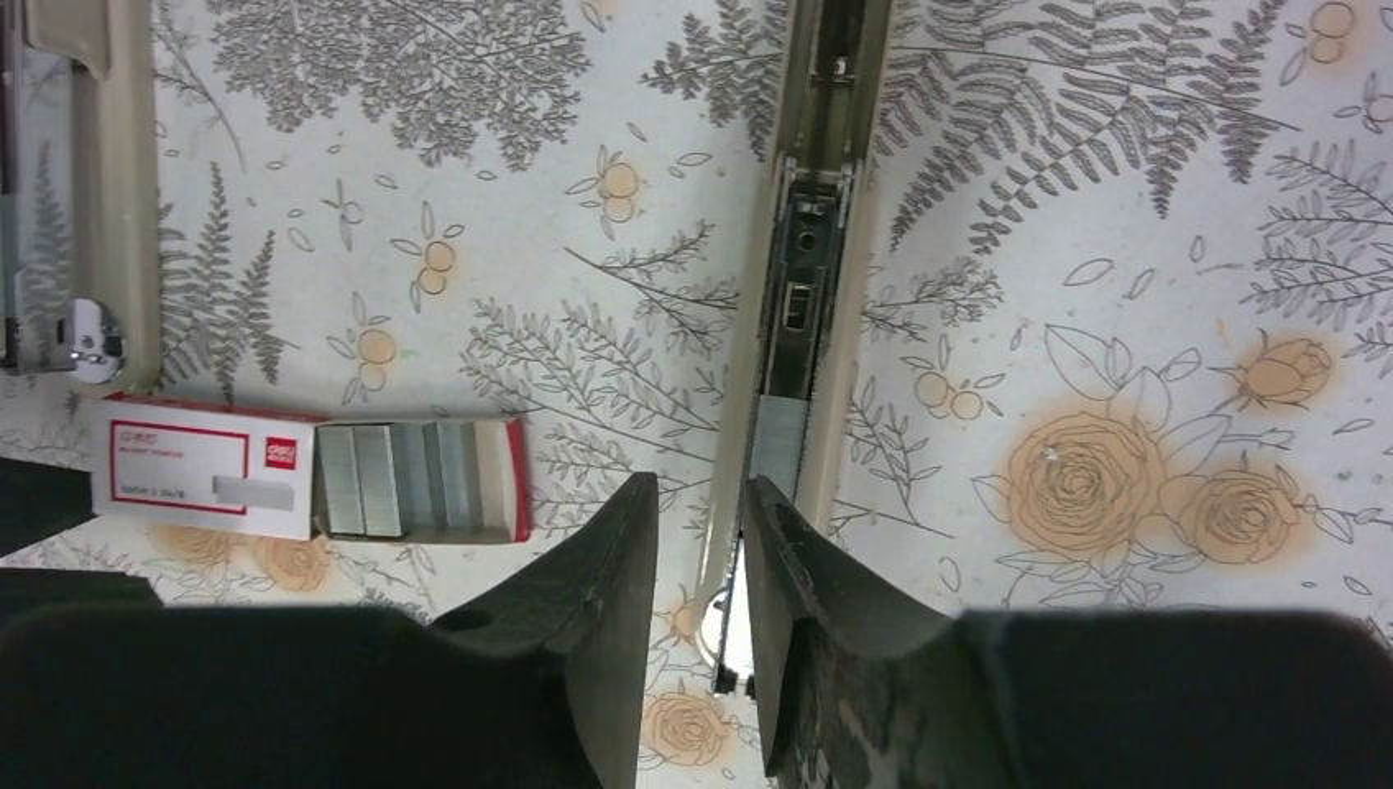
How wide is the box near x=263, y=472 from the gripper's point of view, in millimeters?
39 mm

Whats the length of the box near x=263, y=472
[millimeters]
139 mm

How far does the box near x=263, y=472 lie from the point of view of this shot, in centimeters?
22.3 cm

